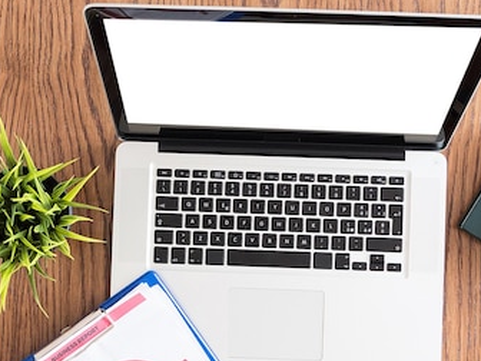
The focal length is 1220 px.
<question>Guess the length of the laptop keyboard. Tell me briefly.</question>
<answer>I make the laptop keyboard about 0.27 m.</answer>
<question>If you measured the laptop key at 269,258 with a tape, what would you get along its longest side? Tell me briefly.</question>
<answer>I'd say 0.09 m.</answer>
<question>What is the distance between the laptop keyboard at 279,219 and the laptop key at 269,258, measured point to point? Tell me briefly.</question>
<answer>0.04 m</answer>
